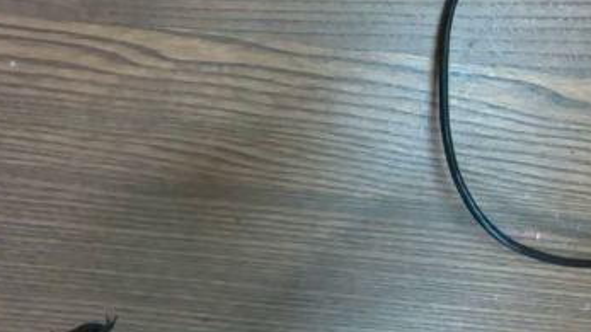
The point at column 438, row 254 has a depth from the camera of 11 inches.
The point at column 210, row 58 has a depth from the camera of 11 inches.
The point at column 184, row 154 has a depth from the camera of 11 inches.
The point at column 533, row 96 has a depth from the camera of 11 inches.
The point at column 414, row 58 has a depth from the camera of 11 inches.
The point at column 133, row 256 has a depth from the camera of 12 inches.
